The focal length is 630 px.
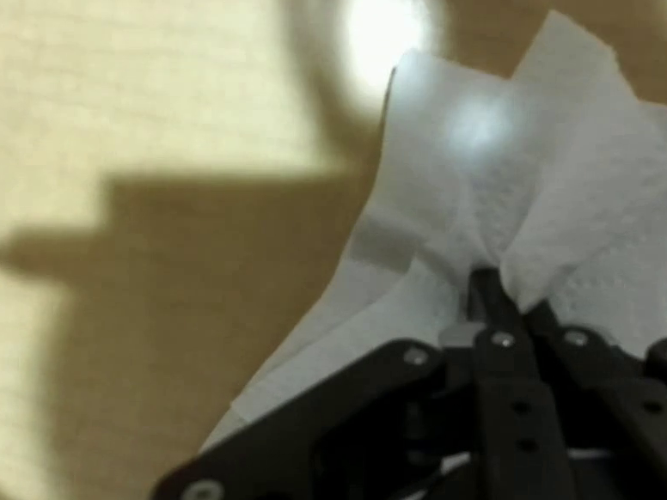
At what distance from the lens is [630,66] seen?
15.8 centimetres

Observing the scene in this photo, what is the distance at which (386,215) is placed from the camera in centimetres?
17.1

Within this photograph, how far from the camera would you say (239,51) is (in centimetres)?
16.4

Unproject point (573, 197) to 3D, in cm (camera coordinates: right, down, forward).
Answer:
(6.1, -1.3, 15.4)

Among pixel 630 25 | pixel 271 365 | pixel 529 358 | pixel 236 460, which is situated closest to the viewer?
pixel 236 460

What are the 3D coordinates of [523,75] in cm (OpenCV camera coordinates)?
(4.9, -4.5, 15.9)

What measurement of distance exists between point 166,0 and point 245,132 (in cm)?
3.7

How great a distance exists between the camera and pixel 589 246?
15.7 centimetres

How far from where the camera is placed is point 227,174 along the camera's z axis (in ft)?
0.559

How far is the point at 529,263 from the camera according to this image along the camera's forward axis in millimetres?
156

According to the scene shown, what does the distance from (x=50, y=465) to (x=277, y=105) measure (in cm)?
12.5

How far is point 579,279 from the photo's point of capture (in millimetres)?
166

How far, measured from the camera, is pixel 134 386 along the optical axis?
18.5 cm

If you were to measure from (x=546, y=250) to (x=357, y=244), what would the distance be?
5.0cm

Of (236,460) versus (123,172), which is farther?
(123,172)

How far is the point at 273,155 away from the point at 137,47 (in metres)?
0.043

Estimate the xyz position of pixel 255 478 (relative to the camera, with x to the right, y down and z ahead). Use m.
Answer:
(-0.011, 0.032, 0.090)

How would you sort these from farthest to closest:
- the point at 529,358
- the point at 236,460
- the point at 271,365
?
the point at 271,365 → the point at 529,358 → the point at 236,460

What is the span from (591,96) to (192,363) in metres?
0.130

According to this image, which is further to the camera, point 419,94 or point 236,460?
point 419,94

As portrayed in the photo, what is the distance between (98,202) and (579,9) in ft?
0.442

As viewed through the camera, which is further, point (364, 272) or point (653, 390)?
point (364, 272)

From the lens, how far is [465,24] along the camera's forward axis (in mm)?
158
